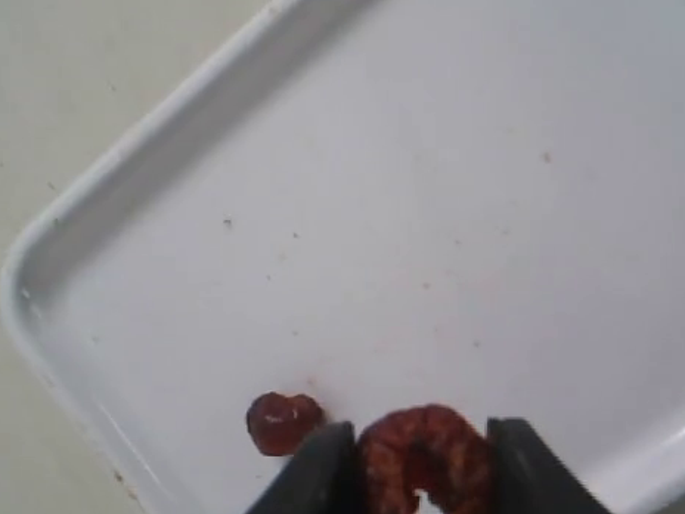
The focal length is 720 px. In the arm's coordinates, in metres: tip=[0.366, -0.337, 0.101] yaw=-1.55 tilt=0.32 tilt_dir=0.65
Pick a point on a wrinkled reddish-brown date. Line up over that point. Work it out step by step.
Wrinkled reddish-brown date: pixel (422, 448)
Where the gripper would land: (419, 475)
Offset right in the picture: about 0.002 m
Offset up in the picture: about 0.008 m
Picture right, in the arm's axes = (cos(yaw), sin(yaw)) = (cos(-1.55), sin(-1.55)) = (0.021, -1.000)
Picture up, in the arm's axes = (-sin(yaw), cos(yaw)) = (1.000, 0.021)
Move = offset right * picture right + offset up * picture up = 0.002 * (0.021, -1.000) + 0.008 * (1.000, 0.021) = (0.008, -0.002) m
New position = tip + move = (0.366, -0.337) + (0.008, -0.002) = (0.374, -0.339) m
Length of the move = sqrt(0.008^2 + (-0.002)^2) = 0.008 m
Lined up already (within 0.02 m)? 0.008 < 0.02, so yes
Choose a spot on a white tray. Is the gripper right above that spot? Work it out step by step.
White tray: pixel (567, 195)
Where the gripper would land: (419, 475)
Offset right in the picture: about 0.025 m
Offset up in the picture: about 0.048 m
Picture right, in the arm's axes = (cos(yaw), sin(yaw)) = (cos(-1.55), sin(-1.55)) = (0.021, -1.000)
Picture up, in the arm's axes = (-sin(yaw), cos(yaw)) = (1.000, 0.021)
Move = offset right * picture right + offset up * picture up = 0.025 * (0.021, -1.000) + 0.048 * (1.000, 0.021) = (0.049, -0.024) m
New position = tip + move = (0.366, -0.337) + (0.049, -0.024) = (0.415, -0.361) m
Length of the move = sqrt(0.049^2 + (-0.024)^2) = 0.055 m
Lined up (within 0.02 m)? 0.055 >= 0.02, so no
